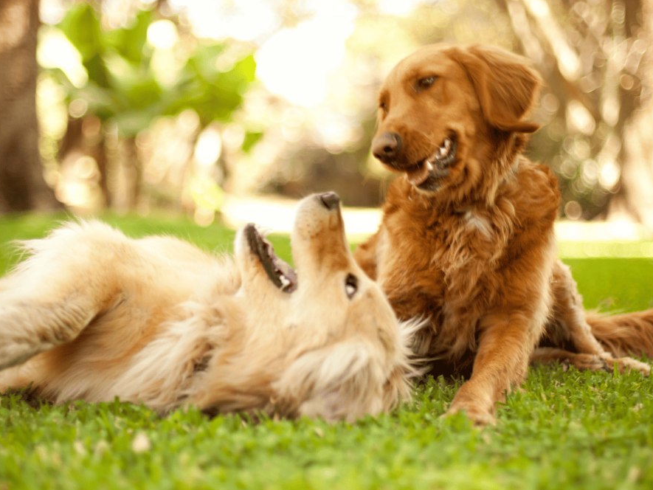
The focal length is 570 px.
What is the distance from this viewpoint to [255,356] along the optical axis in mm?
2217

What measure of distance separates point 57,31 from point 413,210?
13482 mm

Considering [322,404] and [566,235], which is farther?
[566,235]

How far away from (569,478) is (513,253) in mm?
1569

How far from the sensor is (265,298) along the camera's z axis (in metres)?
2.36

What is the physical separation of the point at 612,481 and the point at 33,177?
869 centimetres

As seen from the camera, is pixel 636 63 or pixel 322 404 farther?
pixel 636 63

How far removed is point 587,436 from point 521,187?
160cm

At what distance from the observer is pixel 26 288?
89.3 inches

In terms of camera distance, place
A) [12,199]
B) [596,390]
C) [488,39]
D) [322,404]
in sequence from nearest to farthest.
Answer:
[322,404]
[596,390]
[12,199]
[488,39]

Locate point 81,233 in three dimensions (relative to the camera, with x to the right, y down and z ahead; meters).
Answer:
(-1.10, -0.05, 2.56)

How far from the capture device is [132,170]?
16366 millimetres

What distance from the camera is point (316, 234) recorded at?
2.38 m

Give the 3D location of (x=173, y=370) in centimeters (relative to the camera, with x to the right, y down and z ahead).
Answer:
(-61, 50, 226)

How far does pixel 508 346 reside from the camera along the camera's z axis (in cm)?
272

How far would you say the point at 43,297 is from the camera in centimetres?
215

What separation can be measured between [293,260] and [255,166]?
2510cm

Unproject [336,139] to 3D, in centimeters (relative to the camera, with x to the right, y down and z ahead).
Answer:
(54, -588, 3178)

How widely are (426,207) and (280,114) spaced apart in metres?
28.5

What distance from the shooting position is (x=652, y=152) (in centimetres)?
1398

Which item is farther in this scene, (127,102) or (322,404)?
(127,102)

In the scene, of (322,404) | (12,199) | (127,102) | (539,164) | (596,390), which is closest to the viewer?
(322,404)

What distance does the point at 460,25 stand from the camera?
21170 mm
